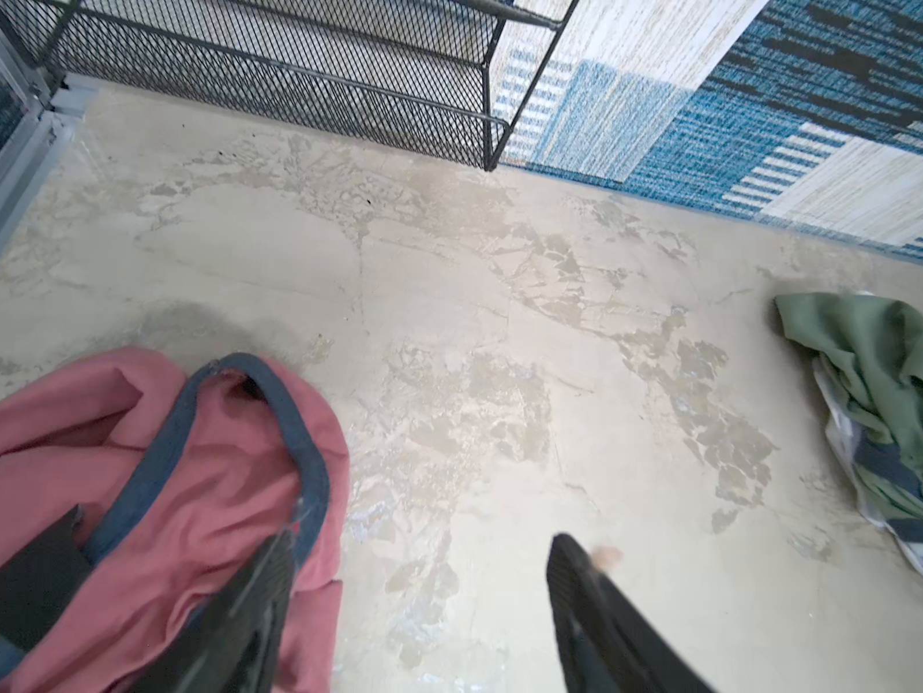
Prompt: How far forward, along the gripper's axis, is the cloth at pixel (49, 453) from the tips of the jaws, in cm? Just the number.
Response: 7.9

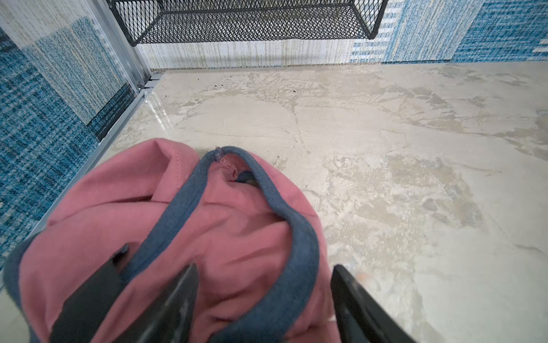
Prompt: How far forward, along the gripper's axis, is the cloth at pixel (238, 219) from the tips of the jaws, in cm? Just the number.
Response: 3.3

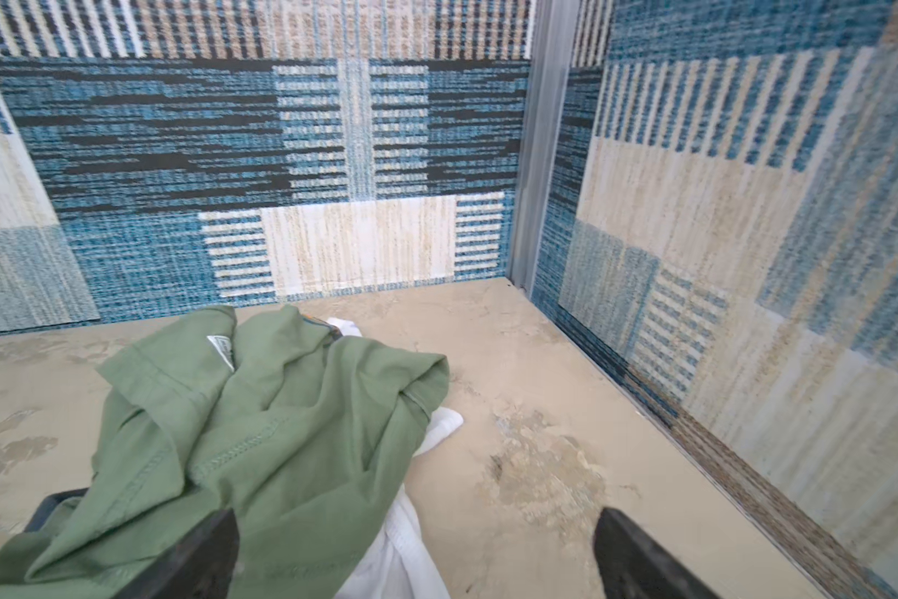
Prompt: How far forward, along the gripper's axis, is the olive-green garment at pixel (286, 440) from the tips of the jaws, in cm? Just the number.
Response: 7.3

